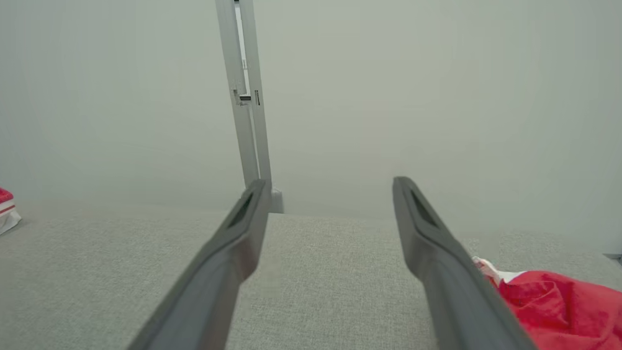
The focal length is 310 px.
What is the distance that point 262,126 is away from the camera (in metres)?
0.76

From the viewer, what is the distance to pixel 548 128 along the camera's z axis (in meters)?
0.64

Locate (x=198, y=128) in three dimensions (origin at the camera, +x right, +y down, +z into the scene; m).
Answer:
(-0.287, -0.121, 0.792)

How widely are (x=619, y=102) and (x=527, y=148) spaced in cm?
19.6

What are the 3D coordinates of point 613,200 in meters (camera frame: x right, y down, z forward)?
(0.712, 0.060, 0.680)

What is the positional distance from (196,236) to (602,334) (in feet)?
1.43

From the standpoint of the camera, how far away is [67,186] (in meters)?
0.95

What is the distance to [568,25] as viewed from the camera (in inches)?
21.71

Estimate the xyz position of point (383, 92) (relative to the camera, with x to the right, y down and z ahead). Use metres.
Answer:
(0.163, -0.184, 0.669)

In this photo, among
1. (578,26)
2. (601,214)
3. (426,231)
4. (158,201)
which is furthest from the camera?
(158,201)

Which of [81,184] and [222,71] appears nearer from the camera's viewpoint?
[222,71]

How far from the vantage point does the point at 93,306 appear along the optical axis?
1.069 ft

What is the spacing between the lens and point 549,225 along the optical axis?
73.4cm

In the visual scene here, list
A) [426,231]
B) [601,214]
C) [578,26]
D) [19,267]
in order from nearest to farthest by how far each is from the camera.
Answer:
1. [426,231]
2. [19,267]
3. [578,26]
4. [601,214]

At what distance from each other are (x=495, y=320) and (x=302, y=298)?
286mm

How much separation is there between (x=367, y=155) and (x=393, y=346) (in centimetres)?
51.4

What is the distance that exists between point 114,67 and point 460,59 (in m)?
0.81

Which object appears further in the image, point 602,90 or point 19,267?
point 602,90

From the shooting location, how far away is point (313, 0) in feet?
2.02

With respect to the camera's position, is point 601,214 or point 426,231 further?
point 601,214

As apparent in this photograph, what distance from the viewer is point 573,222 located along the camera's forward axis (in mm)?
721

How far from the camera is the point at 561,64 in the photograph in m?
0.58

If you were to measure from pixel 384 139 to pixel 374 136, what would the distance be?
2.4cm
